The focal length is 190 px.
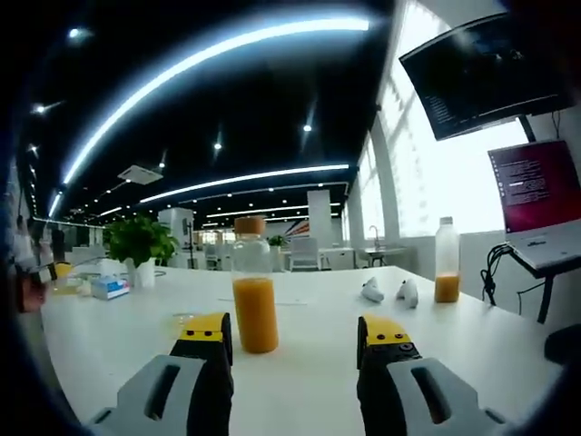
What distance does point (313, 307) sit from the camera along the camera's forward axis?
1.581 feet

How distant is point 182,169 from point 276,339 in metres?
4.577

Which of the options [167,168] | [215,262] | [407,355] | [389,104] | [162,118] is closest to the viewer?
[407,355]

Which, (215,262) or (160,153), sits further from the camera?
(215,262)

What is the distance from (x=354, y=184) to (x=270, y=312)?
480.5 cm

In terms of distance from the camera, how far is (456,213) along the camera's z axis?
2.984ft

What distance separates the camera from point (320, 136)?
3399 mm

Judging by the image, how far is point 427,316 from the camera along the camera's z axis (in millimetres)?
311

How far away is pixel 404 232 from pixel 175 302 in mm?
2008

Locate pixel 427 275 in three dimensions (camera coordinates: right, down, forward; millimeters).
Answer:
(1040, 412, 1282)

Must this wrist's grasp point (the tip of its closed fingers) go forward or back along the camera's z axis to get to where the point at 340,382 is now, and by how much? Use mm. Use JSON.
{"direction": "forward", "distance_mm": 49}

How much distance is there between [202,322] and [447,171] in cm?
140.9

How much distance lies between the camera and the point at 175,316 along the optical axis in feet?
1.218

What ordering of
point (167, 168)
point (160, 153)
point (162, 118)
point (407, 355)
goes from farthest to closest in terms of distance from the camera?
1. point (167, 168)
2. point (160, 153)
3. point (162, 118)
4. point (407, 355)

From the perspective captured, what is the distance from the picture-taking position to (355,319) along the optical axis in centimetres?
37.8

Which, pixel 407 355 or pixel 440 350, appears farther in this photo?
pixel 440 350

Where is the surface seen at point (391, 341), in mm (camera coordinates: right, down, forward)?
(42, 53, 68)

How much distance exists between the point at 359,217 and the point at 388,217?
85.49 inches

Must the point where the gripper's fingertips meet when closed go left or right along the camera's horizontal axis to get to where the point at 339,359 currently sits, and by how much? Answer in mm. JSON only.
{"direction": "right", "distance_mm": 49}

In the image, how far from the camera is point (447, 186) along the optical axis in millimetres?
988

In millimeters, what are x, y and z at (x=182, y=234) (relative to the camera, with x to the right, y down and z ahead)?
(-3032, 253, 4367)

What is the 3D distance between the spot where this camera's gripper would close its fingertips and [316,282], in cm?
67.5

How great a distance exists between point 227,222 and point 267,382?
5059 mm

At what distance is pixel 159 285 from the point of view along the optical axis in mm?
668

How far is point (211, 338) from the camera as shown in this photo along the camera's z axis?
0.236 ft

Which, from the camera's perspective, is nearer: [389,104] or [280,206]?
[389,104]

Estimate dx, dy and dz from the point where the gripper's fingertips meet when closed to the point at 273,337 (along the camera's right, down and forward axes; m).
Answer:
(-0.053, 0.127, 0.145)
